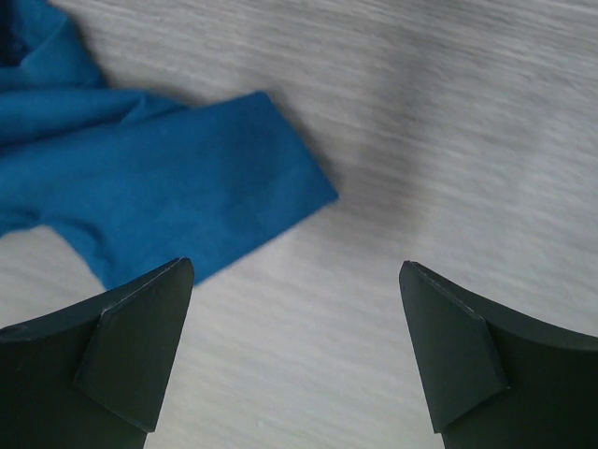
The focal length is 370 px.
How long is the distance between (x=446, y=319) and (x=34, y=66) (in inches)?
8.45

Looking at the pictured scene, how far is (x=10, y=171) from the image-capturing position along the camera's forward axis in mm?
180

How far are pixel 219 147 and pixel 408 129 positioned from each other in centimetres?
9.3

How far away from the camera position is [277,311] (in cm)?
22.1

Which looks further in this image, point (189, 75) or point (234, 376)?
point (234, 376)

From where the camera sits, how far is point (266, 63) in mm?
175

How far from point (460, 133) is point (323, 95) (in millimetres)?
66

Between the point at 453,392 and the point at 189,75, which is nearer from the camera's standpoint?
the point at 453,392

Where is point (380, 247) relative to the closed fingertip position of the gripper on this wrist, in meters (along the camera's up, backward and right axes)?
(0.006, -0.044, 0.045)

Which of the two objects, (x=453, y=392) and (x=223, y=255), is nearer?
(x=453, y=392)

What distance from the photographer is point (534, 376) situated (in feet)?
0.21

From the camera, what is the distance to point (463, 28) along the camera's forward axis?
0.15 m

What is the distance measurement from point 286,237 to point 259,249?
1.8 centimetres

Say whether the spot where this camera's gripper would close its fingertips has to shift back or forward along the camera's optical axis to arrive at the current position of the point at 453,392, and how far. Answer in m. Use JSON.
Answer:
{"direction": "back", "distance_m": 0.052}

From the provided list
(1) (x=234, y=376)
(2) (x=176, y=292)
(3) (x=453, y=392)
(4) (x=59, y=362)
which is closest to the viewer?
(4) (x=59, y=362)

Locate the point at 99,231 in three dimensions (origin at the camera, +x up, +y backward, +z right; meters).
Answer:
(-0.005, -0.221, -0.122)

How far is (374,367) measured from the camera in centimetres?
21.9

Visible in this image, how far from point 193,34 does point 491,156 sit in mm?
154

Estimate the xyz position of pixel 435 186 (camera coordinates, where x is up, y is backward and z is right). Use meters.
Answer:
(0.018, -0.177, 0.066)

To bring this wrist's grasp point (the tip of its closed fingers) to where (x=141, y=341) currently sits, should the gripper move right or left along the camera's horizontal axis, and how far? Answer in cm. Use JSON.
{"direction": "left", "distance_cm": 4.2}

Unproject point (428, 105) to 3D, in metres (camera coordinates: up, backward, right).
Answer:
(0.054, -0.166, 0.058)

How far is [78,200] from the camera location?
204mm

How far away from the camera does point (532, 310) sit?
0.19 m

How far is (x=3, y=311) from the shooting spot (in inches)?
10.85

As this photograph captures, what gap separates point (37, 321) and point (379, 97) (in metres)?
0.15

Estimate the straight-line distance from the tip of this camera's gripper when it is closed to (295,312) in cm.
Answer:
7.7

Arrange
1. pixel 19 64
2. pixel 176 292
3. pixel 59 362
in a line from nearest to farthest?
pixel 59 362
pixel 176 292
pixel 19 64
